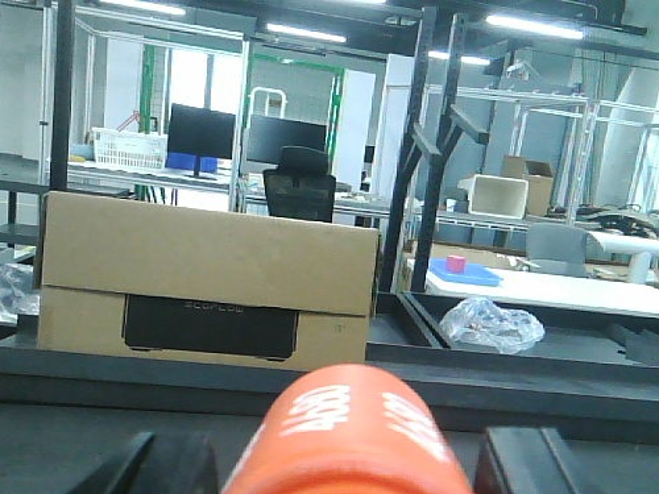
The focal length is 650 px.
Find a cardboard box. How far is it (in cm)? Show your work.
Location: (146, 279)
Edges: (42, 269), (369, 305)
Apparent size = sqrt((369 - 42)^2 + (305 - 269)^2) = 329 px
Actual size: about 43.8 cm
Distance = focal length * actual size / apparent size = 650 * 43.8 / 329 = 86.5 cm
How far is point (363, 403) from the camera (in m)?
0.115
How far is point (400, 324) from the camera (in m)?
1.651
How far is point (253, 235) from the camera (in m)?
0.889
